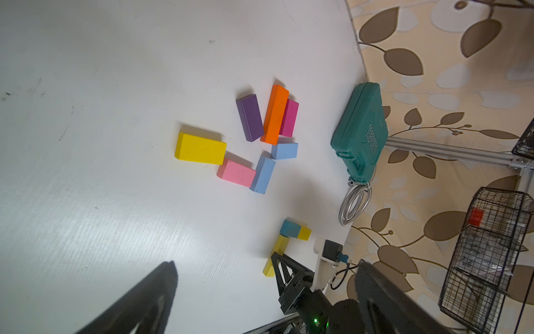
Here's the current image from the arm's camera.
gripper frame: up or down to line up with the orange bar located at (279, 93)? In the end effector's frame, the vertical direction toward the orange bar located at (279, 93) is up.
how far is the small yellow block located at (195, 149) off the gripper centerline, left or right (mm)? About 87 mm to the left.
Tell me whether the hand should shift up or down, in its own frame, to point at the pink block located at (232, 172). In the gripper's own frame, pointing straight at the pink block located at (232, 172) requires the gripper to move down.
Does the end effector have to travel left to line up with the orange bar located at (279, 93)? no
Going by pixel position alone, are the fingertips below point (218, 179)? Yes.
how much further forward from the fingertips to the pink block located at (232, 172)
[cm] Looks like 18.1 cm.
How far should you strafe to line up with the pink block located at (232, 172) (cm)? For the pink block located at (232, 172): 5.0 cm to the left.
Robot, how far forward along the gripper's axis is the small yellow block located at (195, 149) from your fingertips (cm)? Around 15.1 cm forward.
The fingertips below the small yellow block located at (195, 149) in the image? Yes.
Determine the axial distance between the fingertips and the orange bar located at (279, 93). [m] 0.256 m along the approach axis.
